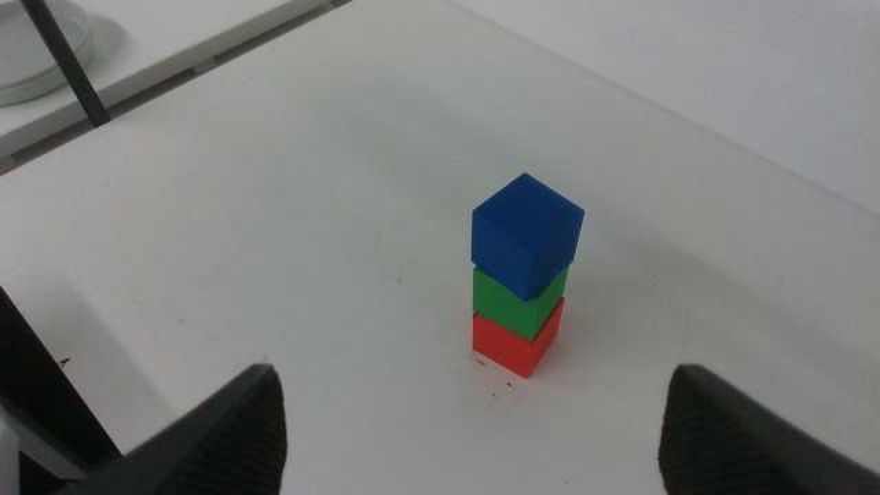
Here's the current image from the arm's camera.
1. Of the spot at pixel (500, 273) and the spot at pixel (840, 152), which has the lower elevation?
spot at pixel (840, 152)
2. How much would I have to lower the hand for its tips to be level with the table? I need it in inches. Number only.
12.5
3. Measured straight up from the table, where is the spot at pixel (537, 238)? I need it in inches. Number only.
6.1
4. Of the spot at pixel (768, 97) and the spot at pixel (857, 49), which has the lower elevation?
spot at pixel (768, 97)
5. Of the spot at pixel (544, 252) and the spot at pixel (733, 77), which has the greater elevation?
spot at pixel (544, 252)
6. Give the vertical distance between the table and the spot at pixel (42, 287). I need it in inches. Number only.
0.0
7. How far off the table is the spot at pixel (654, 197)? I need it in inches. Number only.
0.0
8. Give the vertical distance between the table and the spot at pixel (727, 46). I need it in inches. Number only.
4.2
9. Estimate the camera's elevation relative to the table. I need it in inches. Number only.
16.9
